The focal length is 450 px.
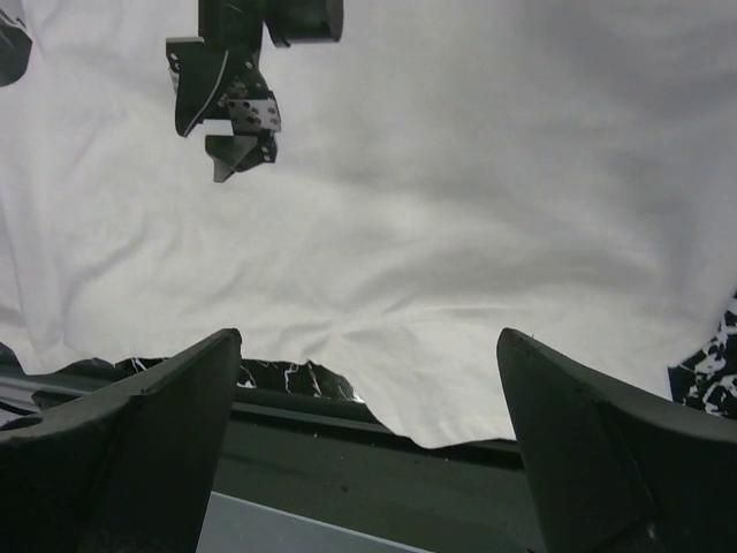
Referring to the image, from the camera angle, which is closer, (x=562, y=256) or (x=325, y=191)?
(x=562, y=256)

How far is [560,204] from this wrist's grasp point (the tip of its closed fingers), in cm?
10.8

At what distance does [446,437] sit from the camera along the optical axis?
28.9 centimetres

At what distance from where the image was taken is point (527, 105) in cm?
18.0

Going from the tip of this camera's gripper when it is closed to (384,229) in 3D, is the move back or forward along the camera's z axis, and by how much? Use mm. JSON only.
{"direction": "forward", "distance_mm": 87}

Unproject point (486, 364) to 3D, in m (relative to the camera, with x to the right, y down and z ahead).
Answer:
(0.064, 0.047, 0.255)

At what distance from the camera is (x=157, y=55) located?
0.236 metres

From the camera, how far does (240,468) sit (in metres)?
0.435

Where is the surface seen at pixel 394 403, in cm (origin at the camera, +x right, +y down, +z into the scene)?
(1.4, 8.2, 30.1)

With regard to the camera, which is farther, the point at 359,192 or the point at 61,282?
the point at 61,282

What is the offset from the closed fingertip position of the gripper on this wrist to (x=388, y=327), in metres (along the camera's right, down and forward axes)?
(0.011, 0.008, 0.121)

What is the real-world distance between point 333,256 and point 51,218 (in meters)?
0.250

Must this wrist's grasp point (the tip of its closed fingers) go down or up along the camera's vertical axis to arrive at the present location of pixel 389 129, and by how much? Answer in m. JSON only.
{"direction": "up", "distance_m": 0.089}

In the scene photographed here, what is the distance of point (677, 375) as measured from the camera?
0.214 metres

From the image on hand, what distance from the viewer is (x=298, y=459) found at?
385 millimetres

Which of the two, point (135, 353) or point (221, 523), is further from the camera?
point (221, 523)

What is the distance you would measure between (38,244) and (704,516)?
0.462 m

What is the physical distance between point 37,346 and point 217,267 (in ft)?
0.937

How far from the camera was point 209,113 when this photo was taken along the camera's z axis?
23.5 centimetres

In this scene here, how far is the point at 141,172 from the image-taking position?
285 millimetres

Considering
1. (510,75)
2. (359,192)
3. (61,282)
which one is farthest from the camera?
(61,282)

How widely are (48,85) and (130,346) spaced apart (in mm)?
221

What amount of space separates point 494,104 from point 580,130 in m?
0.036

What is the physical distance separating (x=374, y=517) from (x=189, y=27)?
376mm

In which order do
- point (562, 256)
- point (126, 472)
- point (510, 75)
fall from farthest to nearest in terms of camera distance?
point (562, 256)
point (510, 75)
point (126, 472)

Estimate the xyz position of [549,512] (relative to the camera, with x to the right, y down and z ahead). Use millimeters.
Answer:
(43, 56, 108)

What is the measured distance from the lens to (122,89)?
0.256m
